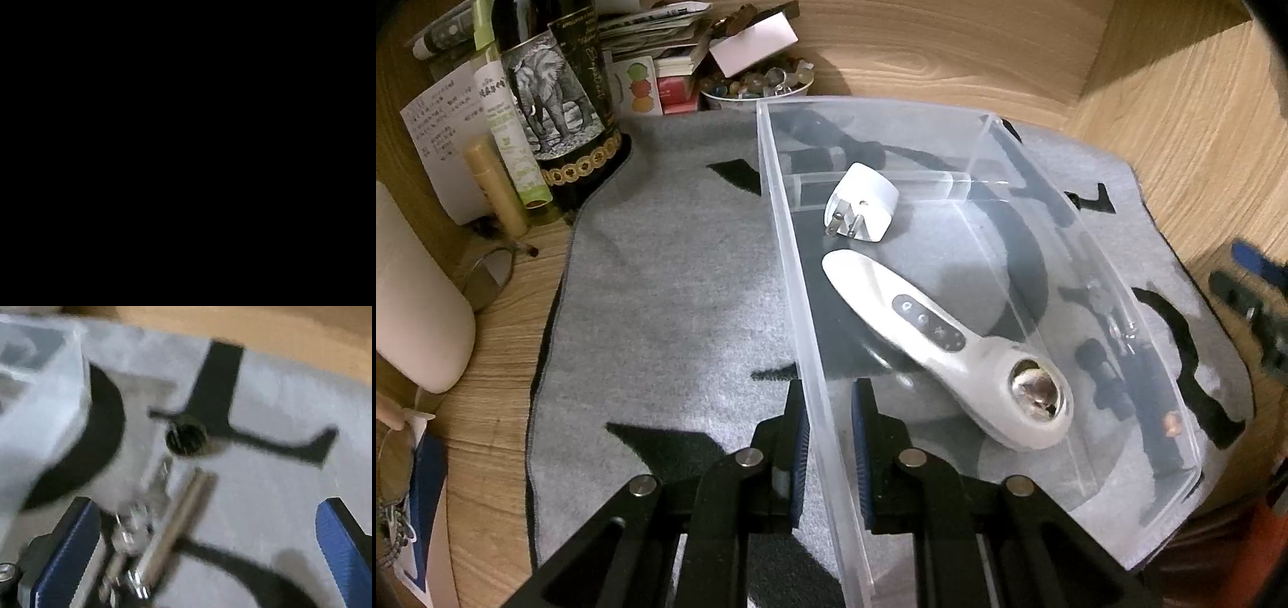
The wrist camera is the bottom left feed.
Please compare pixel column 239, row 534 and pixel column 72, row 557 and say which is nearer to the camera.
pixel column 72, row 557
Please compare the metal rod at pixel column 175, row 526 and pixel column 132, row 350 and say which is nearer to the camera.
the metal rod at pixel column 175, row 526
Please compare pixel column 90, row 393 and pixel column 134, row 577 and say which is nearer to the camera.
pixel column 134, row 577
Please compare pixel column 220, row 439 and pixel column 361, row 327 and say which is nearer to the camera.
pixel column 220, row 439
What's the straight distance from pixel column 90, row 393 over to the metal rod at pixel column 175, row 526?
0.158 m
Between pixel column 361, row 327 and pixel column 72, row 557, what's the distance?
0.426 m
